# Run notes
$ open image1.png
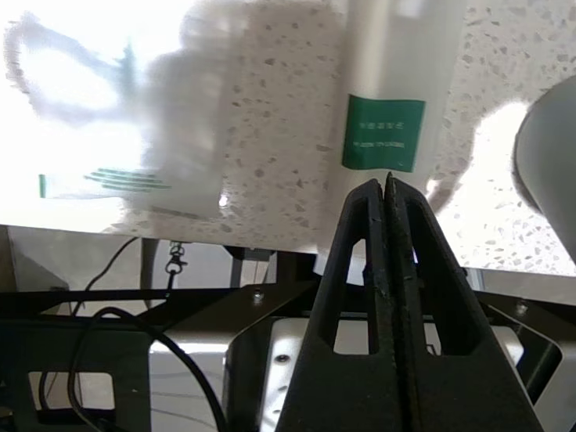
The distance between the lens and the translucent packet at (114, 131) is 19.2 cm.
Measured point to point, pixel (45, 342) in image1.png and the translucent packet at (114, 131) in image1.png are 21.7 cm apart.
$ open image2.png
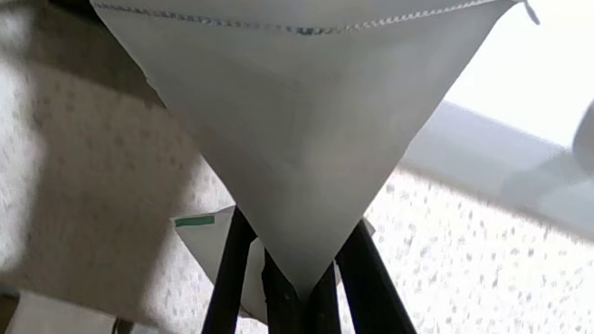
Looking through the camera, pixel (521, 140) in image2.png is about 38.6 cm away.
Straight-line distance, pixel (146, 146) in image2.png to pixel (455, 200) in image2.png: 14.1 cm.
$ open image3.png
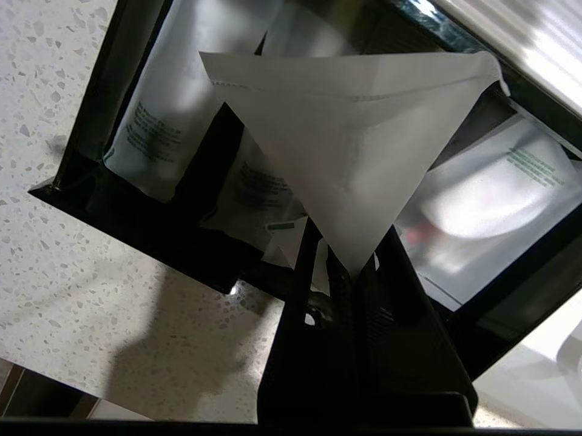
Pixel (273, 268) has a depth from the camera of 18.7 cm.
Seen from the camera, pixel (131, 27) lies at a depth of 14.0 cm.
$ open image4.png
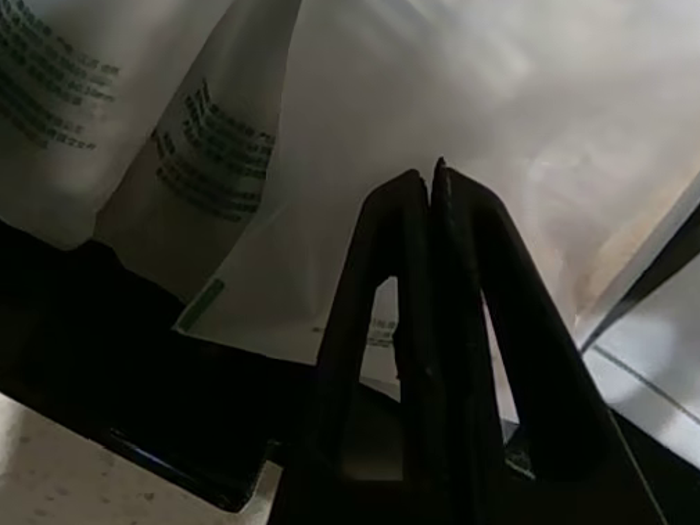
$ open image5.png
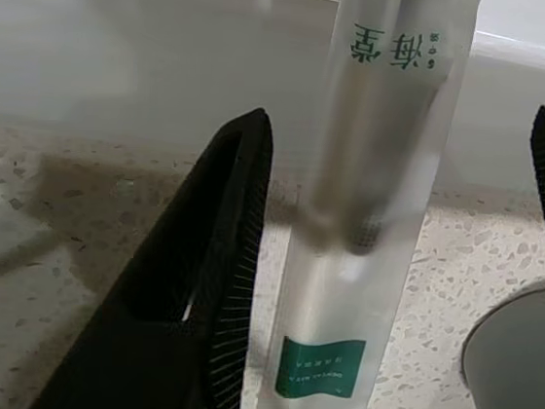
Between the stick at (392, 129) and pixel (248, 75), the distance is 8.7 cm.
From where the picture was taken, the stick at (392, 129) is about 16.2 cm away.
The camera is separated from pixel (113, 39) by 23.1 cm.
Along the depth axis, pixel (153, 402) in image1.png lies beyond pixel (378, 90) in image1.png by 20.3 cm.
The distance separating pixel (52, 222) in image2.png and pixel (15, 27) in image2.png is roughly 8.9 cm.
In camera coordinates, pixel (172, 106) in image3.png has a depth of 15.7 cm.
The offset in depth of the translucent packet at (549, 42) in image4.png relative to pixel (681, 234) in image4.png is -3.3 cm.
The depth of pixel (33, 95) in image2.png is 23.3 cm.
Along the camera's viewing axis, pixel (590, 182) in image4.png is 13.4 cm out.
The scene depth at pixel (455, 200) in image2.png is 27.6 cm.
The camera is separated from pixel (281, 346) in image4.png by 15.0 cm.
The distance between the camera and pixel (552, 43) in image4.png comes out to 12.2 cm.
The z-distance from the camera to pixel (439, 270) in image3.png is 19.3 cm.
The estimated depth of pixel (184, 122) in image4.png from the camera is 13.6 cm.
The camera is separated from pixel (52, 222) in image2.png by 26.1 cm.
